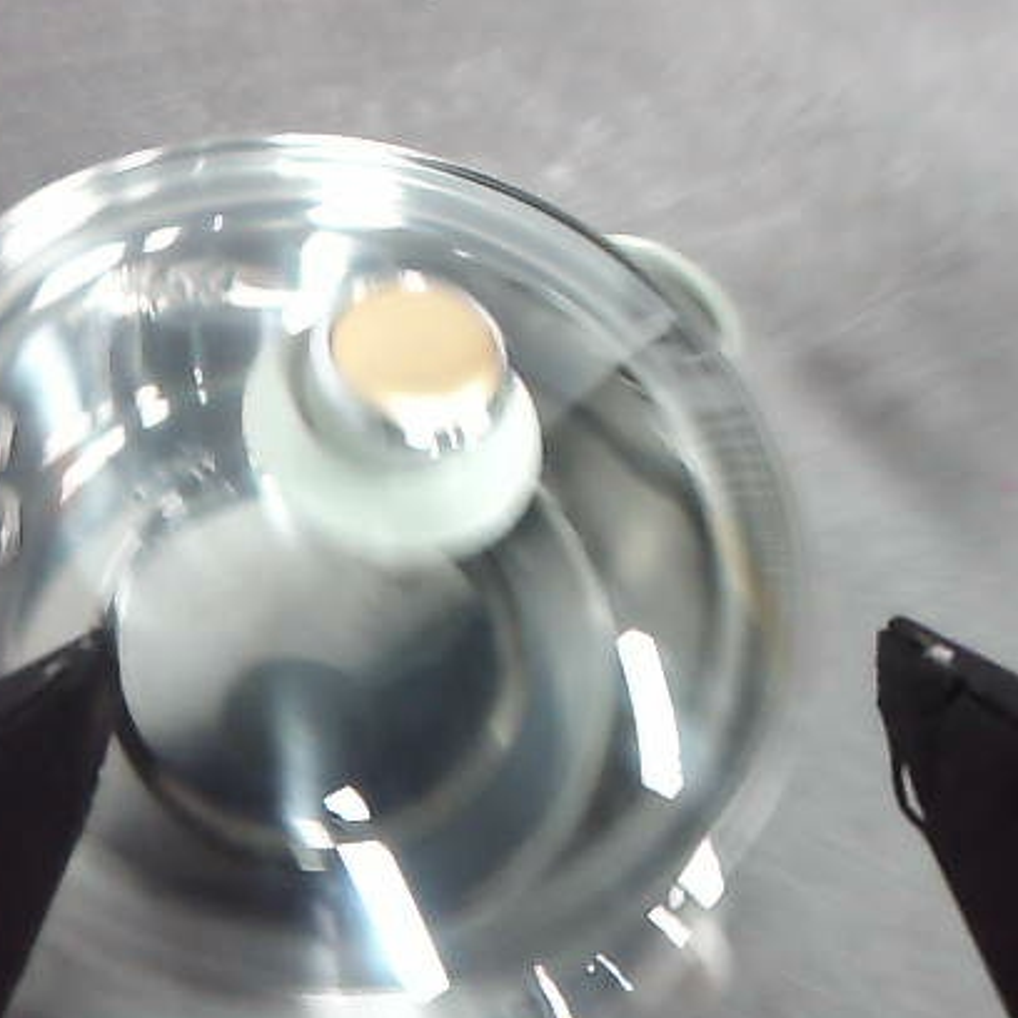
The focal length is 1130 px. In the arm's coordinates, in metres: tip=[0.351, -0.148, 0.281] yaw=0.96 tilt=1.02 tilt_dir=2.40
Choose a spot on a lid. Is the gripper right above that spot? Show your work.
Lid: at (407, 492)
Going straight down, the gripper lands at: (362, 944)
Gap right in the picture ≈ -0.001 m
Gap up in the picture ≈ 0.085 m
Picture right, in the arm's axes = (cos(yaw), sin(yaw)) = (cos(0.96), sin(0.96)) = (0.574, 0.819)
Picture up, in the arm's axes = (-sin(yaw), cos(yaw)) = (-0.819, 0.574)
Move = gap right × picture right + gap up × picture up = -0.001 × (0.574, 0.819) + 0.085 × (-0.819, 0.574) = (-0.070, 0.048) m
Target = tip + move = (0.351, -0.148) + (-0.070, 0.048) = (0.281, -0.100) m
Length of the move = √((-0.070)² + 0.048²) = 0.085 m
Lined up (within 0.02 m)? 0.085 ≥ 0.02, so no
